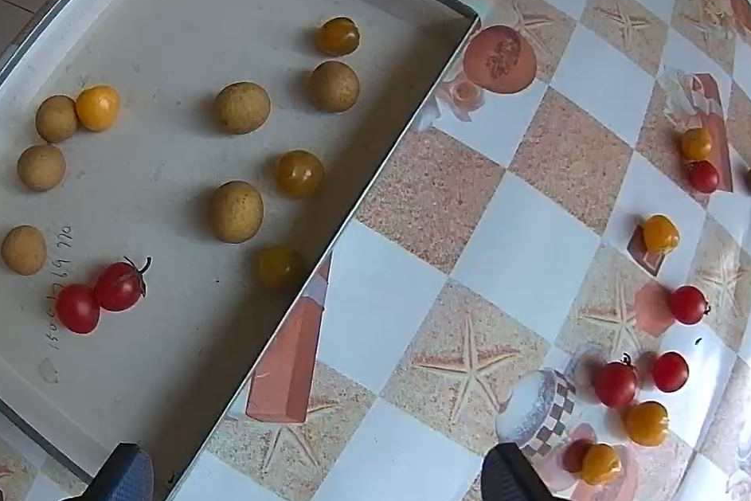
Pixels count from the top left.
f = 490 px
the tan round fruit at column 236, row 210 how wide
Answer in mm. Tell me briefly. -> Roughly 24 millimeters.
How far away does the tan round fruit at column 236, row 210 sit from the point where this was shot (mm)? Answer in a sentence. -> It's 208 millimeters away.
